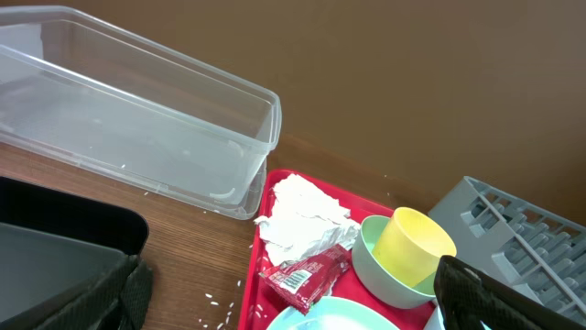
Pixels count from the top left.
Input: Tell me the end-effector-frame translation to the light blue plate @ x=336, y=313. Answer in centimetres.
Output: Measured from the fingertips in the tool frame, the light blue plate @ x=336, y=313 lies 4.2 centimeters to the right, 18.2 centimeters down and 12.4 centimeters forward.
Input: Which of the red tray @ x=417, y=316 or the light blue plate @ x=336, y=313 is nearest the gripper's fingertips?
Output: I'd say the light blue plate.
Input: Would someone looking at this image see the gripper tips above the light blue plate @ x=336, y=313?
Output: Yes.
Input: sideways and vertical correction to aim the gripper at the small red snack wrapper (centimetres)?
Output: Roughly 0.7 centimeters to the right and 15.0 centimeters down.
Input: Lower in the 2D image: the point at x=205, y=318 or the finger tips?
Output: The point at x=205, y=318 is lower in the 2D image.
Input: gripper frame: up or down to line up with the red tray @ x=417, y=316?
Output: In the gripper's own frame, the vertical direction toward the red tray @ x=417, y=316 is down.
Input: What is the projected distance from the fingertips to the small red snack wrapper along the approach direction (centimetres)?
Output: Approximately 13.4 centimeters.
